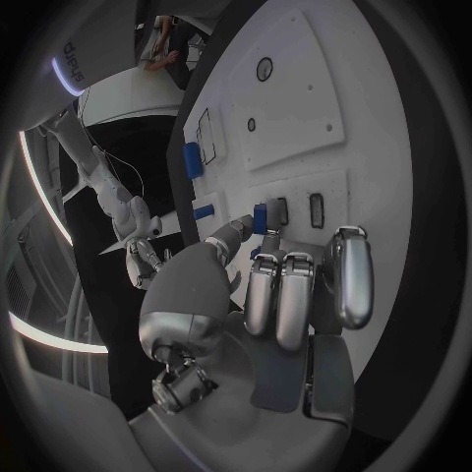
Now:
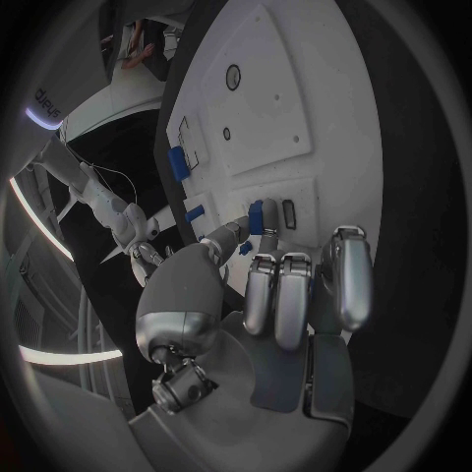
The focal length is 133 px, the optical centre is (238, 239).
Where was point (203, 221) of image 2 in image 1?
[211, 222]
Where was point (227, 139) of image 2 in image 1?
[251, 130]
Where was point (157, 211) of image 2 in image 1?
[162, 215]
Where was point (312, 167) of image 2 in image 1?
[343, 160]
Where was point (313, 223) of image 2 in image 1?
[343, 220]
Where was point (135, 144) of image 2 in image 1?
[149, 145]
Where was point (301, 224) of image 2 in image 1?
[330, 221]
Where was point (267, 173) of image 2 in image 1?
[293, 167]
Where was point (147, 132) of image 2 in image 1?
[161, 136]
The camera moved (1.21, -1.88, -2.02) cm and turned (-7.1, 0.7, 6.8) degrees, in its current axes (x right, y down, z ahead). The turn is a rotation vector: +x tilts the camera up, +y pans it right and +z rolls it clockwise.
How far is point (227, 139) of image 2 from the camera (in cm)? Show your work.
In image 1: (251, 130)
Lens distortion: too large to triangulate
Estimated depth ≈ 12.7 cm
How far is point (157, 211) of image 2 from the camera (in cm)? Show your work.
In image 1: (162, 215)
Lens distortion: too large to triangulate
Estimated depth ≈ 130.0 cm
